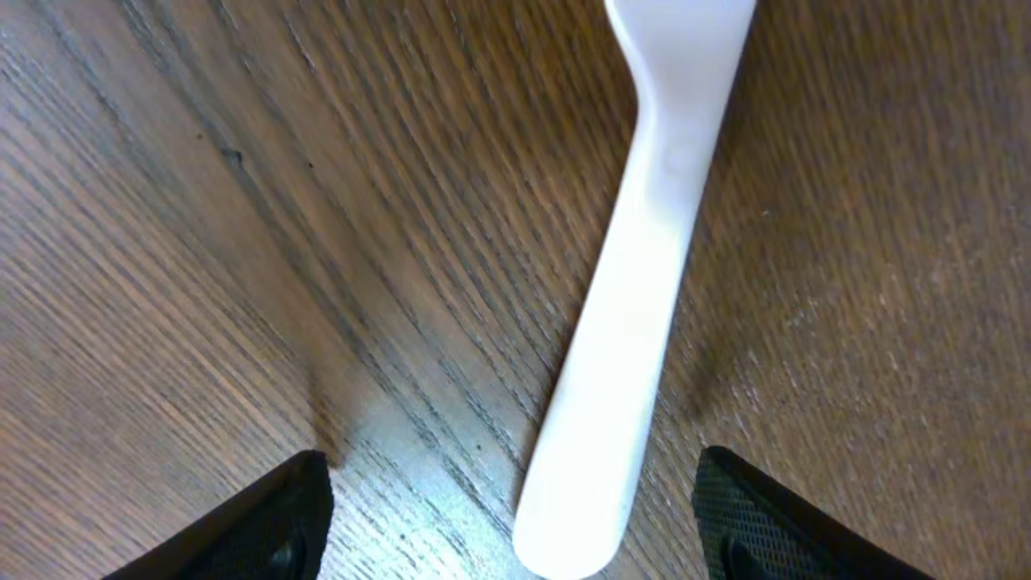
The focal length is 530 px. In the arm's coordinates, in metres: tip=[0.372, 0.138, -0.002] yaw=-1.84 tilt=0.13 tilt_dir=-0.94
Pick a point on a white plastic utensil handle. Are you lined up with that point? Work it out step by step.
White plastic utensil handle: at (645, 290)
Where the gripper would land: (509, 447)
Error right in the picture: about 0.023 m
Error up in the picture: about 0.032 m
Picture right, in the arm's axes = (cos(yaw), sin(yaw)) = (cos(-1.84), sin(-1.84)) = (-0.266, -0.964)
Picture up, in the arm's axes = (-sin(yaw), cos(yaw)) = (0.964, -0.266)
Move = error right * picture right + error up * picture up = 0.023 * (-0.266, -0.964) + 0.032 * (0.964, -0.266) = (0.025, -0.031) m
New position = tip + move = (0.372, 0.138) + (0.025, -0.031) = (0.397, 0.107) m
Length of the move = sqrt(0.025^2 + (-0.031)^2) = 0.040 m
Lined up (within 0.02 m)? 0.040 >= 0.02, so no
